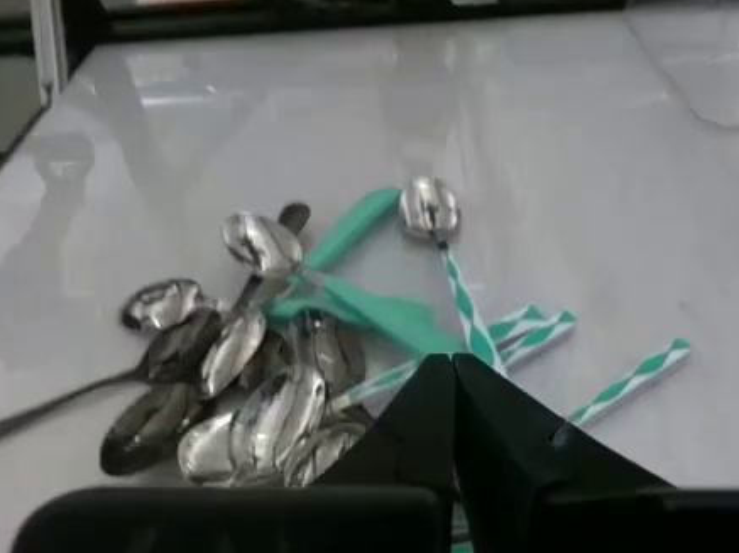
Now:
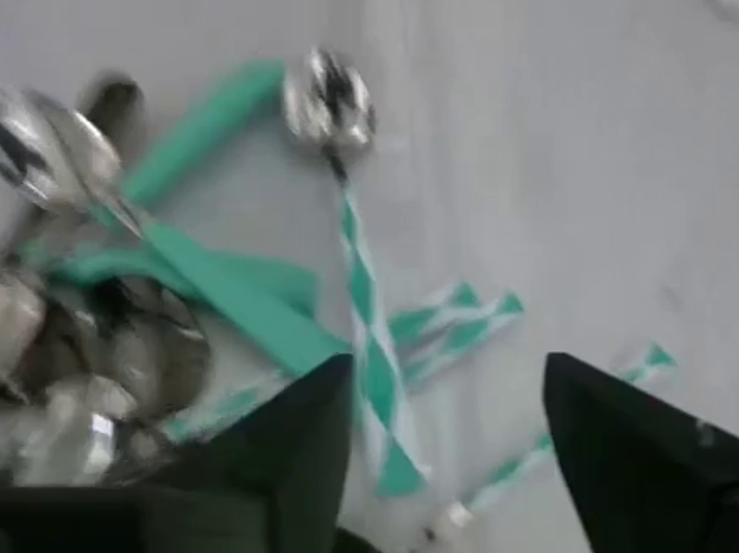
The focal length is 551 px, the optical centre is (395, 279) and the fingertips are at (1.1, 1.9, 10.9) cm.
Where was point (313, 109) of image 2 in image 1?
[421, 210]
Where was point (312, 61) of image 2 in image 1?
[418, 184]
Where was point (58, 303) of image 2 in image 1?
[271, 329]
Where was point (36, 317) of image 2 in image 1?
[258, 337]
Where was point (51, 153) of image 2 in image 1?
[269, 245]
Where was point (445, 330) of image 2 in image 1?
[524, 334]
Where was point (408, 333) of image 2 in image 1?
[499, 337]
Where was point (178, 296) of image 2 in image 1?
[344, 321]
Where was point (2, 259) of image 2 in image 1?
[235, 308]
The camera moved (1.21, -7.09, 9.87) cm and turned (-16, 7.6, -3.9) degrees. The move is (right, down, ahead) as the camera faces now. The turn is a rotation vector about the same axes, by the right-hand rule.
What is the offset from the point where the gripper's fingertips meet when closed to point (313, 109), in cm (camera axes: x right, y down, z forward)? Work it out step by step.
Match in image 1: (421, 210)
Lens distortion: small
Without the rotation = (421, 210) rotated by (16, -7.6, 3.9) degrees = (357, 43)
Shift in y = 43 − 109 = -66 px
Pixels from centre = 43 − 279 = -236 px
Depth = (focal length × move down − pixels from centre × move ahead) ÷ shift = (551 × (-7.09) − (-236) × 9.87) ÷ (-66) = (-3906.59 − (-2329.32)) ÷ (-66) = -1577.27 ÷ (-66) = 23.9 cm
Right of the camera = (x − centre x) × depth ÷ focal length = (313 − 395) × 23.9 ÷ 551 = -3.6 cm
Down from the camera = (y − centre y) × depth ÷ focal length = (109 − 279) × 23.9 ÷ 551 = -7.4 cm
Offset = (right, down, depth) − fingertips = (-3.6, -7.4, 23.9) − (1.1, 1.9, 10.9) = (-4.7, -9.3, 13.0) cm
Is that point where the fingertips would close? no
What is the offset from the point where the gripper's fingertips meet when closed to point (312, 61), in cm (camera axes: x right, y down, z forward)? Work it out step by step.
Match in image 1: (418, 184)
Lens distortion: small
Without the rotation = (418, 184) rotated by (16, -7.6, 3.9) degrees = (356, 12)
Shift in y = 12 − 61 = -49 px
Pixels from centre = 12 − 279 = -267 px
Depth = (focal length × move down − pixels from centre × move ahead) ÷ shift = (551 × (-7.09) − (-267) × 9.87) ÷ (-49) = (-3906.59 − (-2635.29)) ÷ (-49) = -1271.3 ÷ (-49) = 25.9 cm
Right of the camera = (x − centre x) × depth ÷ focal length = (312 − 395) × 25.9 ÷ 551 = -3.9 cm
Down from the camera = (y − centre y) × depth ÷ focal length = (61 − 279) × 25.9 ÷ 551 = -10.2 cm
Offset = (right, down, depth) − fingertips = (-3.9, -10.2, 25.9) − (1.1, 1.9, 10.9) = (-5.0, -12.1, 15.0) cm
Is that point where the fingertips would close? no
